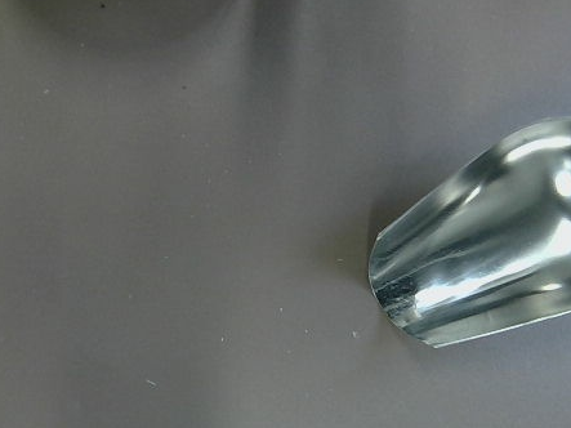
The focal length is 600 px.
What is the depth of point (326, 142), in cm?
33.9
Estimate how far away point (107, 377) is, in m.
0.337
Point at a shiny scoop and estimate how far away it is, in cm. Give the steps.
Pixel: (547, 224)
Endpoints: (506, 138), (561, 314)
Apparent size = sqrt((561 - 506)**2 + (314 - 138)**2) = 184 px
Real size ~ 9.8 cm
Depth = focal length * real size / apparent size = 600 * 9.8 / 184 = 32.0 cm
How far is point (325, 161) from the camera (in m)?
0.339
